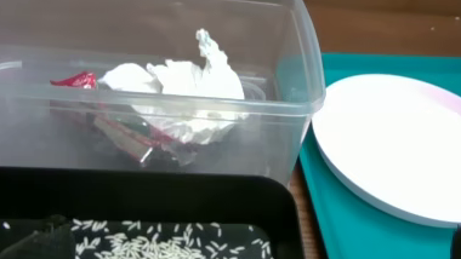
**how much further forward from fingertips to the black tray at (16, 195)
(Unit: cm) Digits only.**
12.4

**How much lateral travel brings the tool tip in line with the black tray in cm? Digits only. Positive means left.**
15.7

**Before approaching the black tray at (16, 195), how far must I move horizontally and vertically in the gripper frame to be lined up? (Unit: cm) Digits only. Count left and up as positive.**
15.7, -9.2

